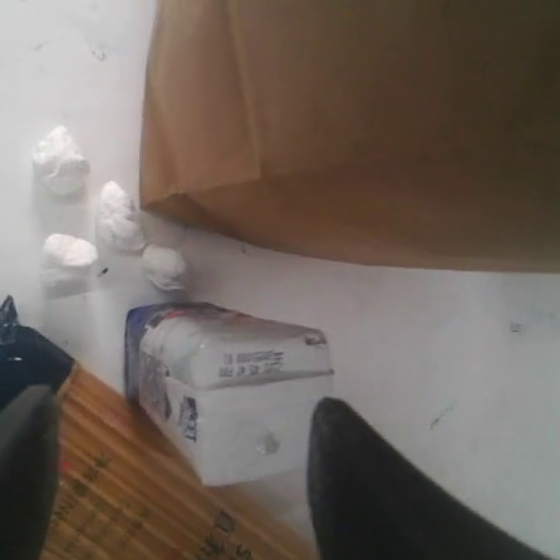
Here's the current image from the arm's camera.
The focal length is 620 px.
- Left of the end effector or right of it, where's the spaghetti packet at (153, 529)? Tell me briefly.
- left
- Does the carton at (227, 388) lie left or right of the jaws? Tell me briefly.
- Right, as far as I can tell.
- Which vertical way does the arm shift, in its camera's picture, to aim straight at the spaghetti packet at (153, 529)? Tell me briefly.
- Down, in its own frame.
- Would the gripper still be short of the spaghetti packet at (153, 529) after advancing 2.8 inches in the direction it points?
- yes
